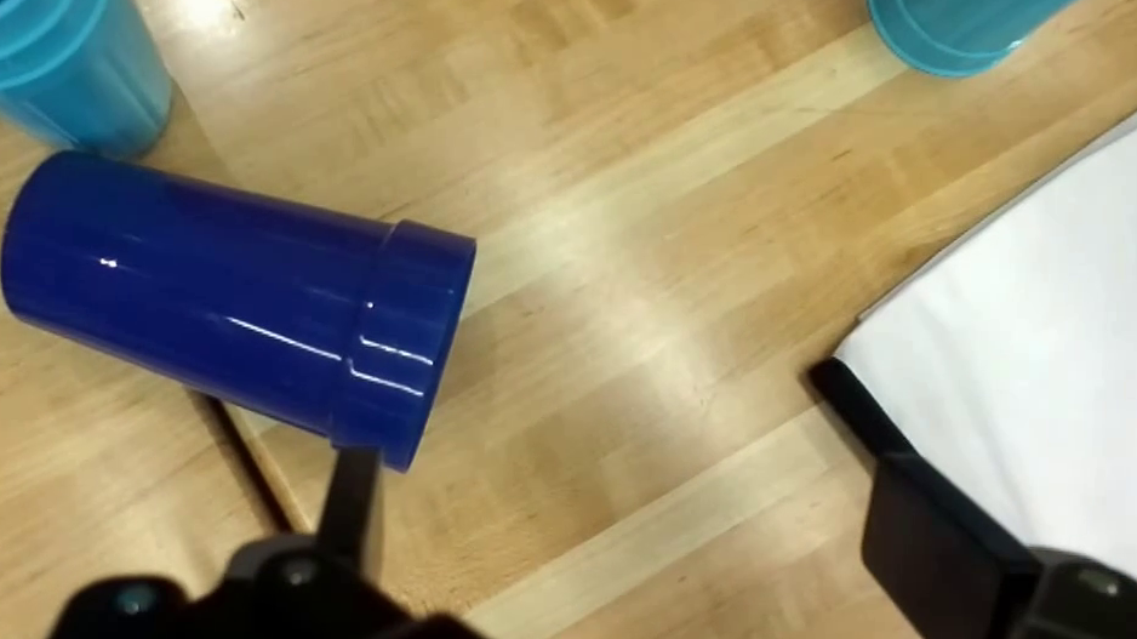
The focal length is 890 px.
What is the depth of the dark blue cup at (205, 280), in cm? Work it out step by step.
True size ≈ 15.1 cm
Edge pixels: (9, 218), (445, 357)
Size in pixels = sqrt((445 - 9)^2 + (357 - 218)^2) = 458 px
Depth = focal length * true size / size in pixels = 890 * 15.1 / 458 = 29.3 cm
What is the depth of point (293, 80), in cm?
37.0
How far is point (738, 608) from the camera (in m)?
0.373
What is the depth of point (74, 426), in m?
0.357
